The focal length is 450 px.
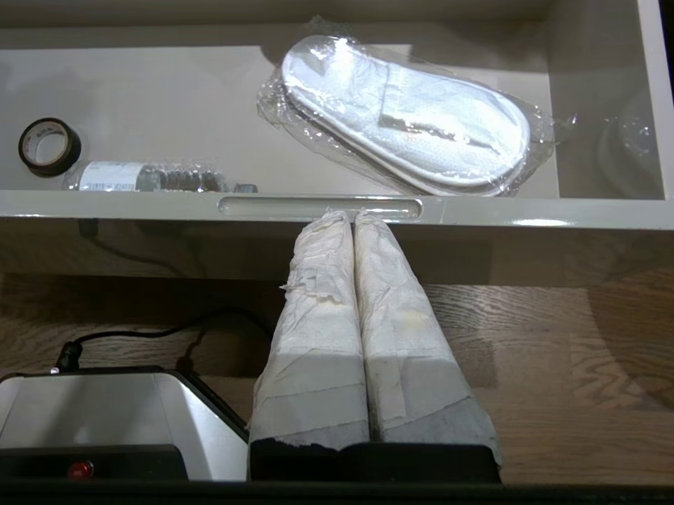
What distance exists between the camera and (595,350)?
827 millimetres

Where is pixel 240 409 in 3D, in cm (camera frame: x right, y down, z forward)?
(-17.5, 28.5, 81.4)

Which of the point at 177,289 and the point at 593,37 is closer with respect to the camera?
the point at 593,37

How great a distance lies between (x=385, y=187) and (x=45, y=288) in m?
0.733

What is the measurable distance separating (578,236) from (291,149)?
31.3cm

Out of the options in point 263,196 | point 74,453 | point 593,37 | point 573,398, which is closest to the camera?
point 263,196

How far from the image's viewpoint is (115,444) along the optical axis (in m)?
0.556

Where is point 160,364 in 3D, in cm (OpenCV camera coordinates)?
(-32.8, 20.8, 82.5)

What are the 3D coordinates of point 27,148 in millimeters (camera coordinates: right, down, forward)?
(-344, -116, 484)

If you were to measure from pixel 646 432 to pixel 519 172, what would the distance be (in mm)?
653

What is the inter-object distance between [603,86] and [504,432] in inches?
23.84

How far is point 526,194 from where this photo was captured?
18.57 inches

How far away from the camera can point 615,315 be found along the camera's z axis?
33.09 inches

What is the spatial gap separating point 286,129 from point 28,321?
27.19 inches

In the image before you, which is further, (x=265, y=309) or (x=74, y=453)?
(x=265, y=309)

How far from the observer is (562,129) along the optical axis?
46.9 centimetres

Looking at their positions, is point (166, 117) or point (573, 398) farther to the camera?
point (573, 398)

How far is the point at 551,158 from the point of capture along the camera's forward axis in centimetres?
48.1

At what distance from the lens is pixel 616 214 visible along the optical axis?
0.845 feet

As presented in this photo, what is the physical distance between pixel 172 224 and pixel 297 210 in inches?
2.99

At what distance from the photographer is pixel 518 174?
1.473 ft

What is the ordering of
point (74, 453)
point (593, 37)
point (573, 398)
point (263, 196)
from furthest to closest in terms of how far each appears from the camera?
1. point (573, 398)
2. point (74, 453)
3. point (593, 37)
4. point (263, 196)

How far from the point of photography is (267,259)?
34.3 cm
